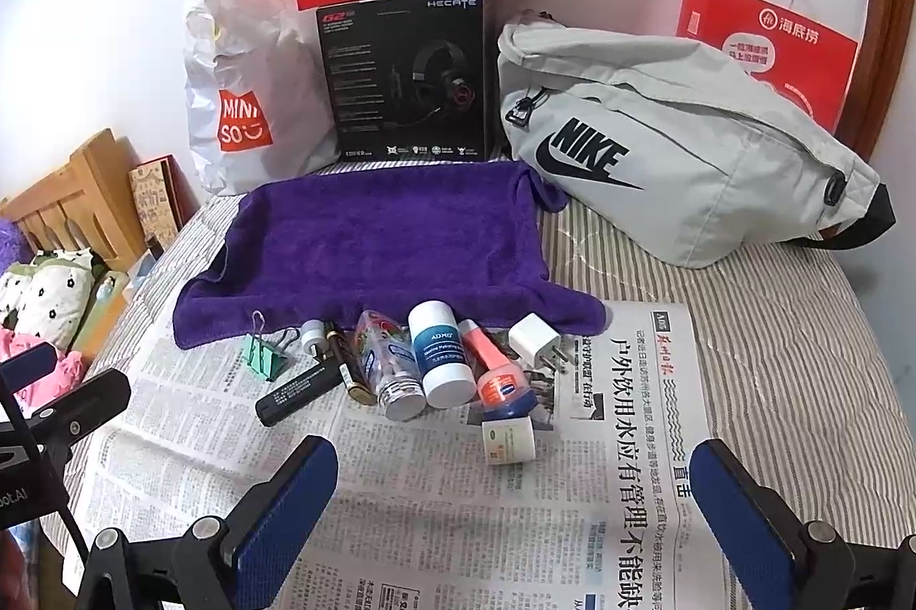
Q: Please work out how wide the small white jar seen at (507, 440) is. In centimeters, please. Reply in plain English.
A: roughly 3.1 cm
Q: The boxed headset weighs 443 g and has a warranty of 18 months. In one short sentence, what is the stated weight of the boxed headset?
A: The stated weight of the boxed headset is 443 g.
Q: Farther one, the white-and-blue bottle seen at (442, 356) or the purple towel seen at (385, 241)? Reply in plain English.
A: The purple towel is further away.
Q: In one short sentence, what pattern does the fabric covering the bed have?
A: The fabric covering the bed has a pattern of narrow stripes.
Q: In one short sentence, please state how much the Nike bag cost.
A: The price of the bag cannot be determined from the photo.
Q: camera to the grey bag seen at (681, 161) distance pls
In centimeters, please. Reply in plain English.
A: About 32.0 cm.
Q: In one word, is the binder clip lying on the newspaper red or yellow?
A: Green.
